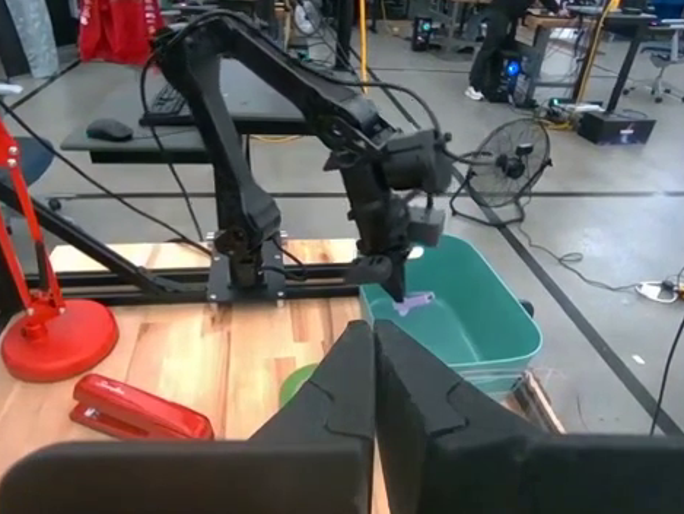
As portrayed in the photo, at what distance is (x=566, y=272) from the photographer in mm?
2475

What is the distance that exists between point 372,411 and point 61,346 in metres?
0.685

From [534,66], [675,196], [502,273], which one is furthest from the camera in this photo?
[534,66]

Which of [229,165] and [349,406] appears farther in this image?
[229,165]

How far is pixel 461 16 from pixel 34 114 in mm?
5113

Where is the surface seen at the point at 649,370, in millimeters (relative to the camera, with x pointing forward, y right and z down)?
(1912, 1231, 453)

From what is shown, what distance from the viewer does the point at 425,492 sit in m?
0.067

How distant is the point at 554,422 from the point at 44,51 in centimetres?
553.0

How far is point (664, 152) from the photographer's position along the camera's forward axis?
4064mm

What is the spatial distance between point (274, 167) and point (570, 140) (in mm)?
2662

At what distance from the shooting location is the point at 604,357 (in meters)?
1.958

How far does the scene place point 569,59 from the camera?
5.032 meters

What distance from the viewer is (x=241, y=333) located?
71.4cm

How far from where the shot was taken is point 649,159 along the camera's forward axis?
389.0 centimetres

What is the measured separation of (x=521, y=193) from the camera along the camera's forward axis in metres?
2.879

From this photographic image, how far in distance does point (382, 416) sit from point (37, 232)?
0.620 metres

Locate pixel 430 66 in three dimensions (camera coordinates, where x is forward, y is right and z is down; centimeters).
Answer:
(610.5, 113.9, -244.7)

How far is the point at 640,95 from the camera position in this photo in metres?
5.414

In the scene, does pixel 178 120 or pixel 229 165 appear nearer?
pixel 229 165

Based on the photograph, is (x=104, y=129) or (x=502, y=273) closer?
(x=104, y=129)

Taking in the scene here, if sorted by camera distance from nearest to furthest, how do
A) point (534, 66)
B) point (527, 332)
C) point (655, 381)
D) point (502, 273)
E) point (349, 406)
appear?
1. point (349, 406)
2. point (527, 332)
3. point (655, 381)
4. point (502, 273)
5. point (534, 66)

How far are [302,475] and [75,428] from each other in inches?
25.13

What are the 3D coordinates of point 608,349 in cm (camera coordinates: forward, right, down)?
(200.3, 111.9, 38.9)
